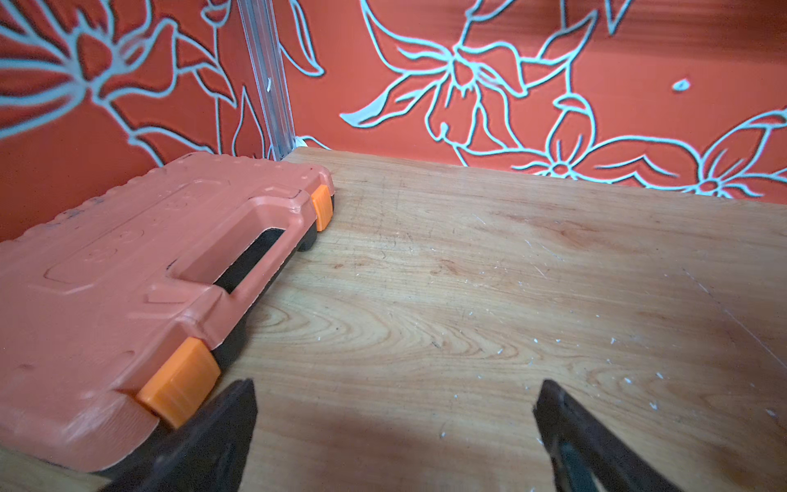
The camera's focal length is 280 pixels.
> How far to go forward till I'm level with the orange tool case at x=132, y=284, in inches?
3.4
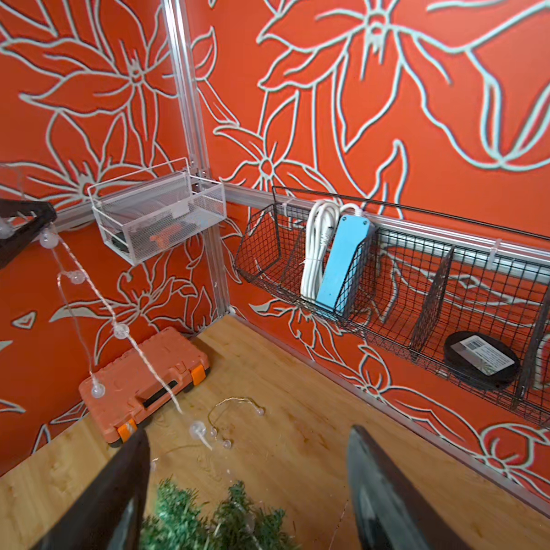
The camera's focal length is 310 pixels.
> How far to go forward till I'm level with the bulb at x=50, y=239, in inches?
10.1
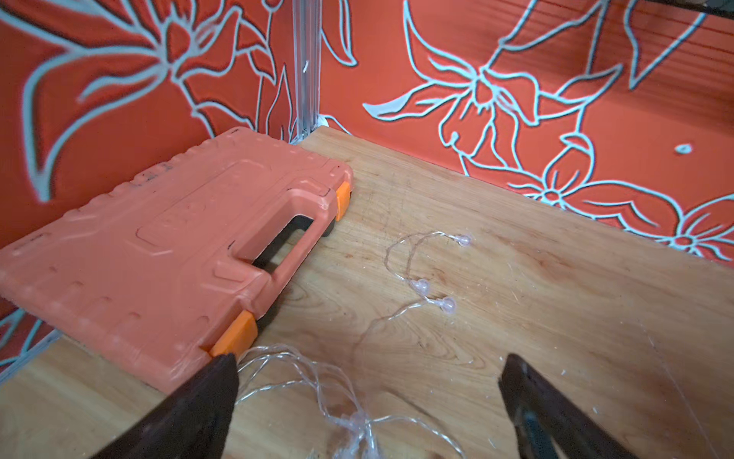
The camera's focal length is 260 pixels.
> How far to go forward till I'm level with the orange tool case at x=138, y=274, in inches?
3.8
